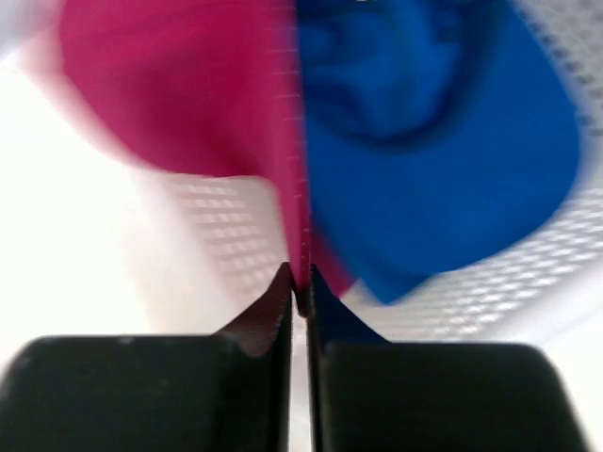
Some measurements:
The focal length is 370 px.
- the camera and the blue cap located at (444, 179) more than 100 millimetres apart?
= yes
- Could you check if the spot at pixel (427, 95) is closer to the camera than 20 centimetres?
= no
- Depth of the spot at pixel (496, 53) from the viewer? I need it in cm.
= 23.3
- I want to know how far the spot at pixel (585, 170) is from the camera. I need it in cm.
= 22.7
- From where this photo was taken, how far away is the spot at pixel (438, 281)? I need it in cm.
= 26.1
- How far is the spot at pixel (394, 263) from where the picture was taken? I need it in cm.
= 23.1
